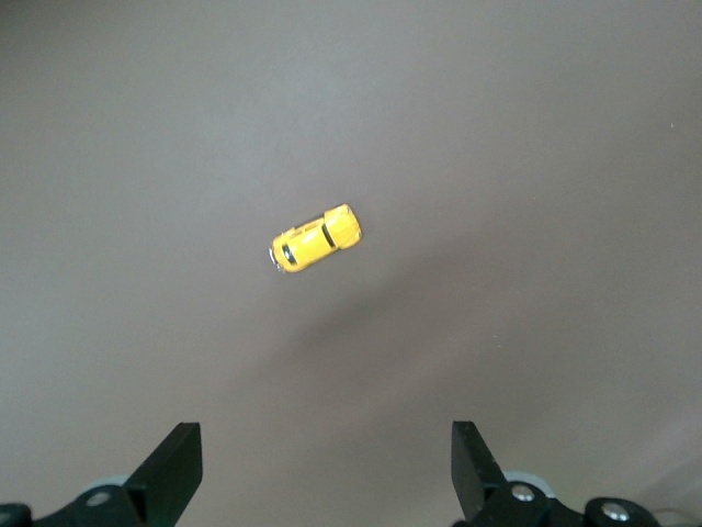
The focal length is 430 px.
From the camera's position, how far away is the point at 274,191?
0.50 m

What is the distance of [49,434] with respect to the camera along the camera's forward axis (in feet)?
1.76

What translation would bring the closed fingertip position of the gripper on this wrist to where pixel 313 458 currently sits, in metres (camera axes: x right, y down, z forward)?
(-0.045, 0.194, 0.407)

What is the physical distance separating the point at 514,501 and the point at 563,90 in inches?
20.67

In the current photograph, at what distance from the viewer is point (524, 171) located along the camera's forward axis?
1.696ft

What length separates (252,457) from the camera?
0.56 m

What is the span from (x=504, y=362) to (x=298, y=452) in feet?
0.98

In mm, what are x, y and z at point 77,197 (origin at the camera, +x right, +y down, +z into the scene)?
(-317, -81, 482)

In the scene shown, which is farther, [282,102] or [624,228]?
[624,228]

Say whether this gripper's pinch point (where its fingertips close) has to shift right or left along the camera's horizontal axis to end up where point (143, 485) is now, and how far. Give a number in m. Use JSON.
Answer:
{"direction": "left", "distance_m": 0.047}

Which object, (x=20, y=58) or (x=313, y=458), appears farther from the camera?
(x=313, y=458)

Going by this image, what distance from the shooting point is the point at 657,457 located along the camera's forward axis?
613 mm

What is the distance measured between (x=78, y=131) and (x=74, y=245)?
13.0cm

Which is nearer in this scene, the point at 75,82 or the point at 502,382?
the point at 75,82

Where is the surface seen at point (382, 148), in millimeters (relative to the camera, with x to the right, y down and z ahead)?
(33, -140, 499)

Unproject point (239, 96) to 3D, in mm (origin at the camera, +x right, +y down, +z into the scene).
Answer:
(-129, -193, 475)

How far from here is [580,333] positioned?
1.852 ft

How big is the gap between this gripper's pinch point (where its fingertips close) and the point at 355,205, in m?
0.37

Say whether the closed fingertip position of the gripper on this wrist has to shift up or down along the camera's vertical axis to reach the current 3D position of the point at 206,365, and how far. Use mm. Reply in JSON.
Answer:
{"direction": "down", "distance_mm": 60}

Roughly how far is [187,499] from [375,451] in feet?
1.57

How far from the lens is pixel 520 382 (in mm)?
572

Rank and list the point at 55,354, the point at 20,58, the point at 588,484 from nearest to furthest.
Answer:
1. the point at 20,58
2. the point at 55,354
3. the point at 588,484

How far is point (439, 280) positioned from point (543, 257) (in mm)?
138

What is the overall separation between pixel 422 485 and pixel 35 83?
26.88 inches

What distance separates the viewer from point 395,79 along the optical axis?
48.4 centimetres

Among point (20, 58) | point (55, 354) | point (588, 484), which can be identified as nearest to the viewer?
point (20, 58)

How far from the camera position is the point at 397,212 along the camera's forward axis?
515 millimetres
